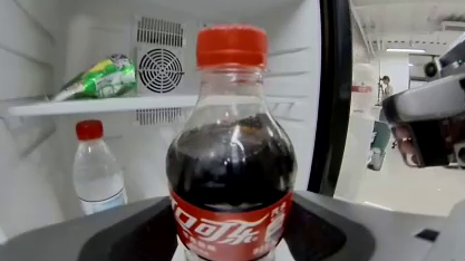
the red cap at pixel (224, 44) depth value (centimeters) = 7.7
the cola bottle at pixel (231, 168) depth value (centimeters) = 7.0
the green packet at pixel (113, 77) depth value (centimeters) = 15.4
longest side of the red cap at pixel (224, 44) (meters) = 0.035
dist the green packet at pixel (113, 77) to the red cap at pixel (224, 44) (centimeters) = 13.9
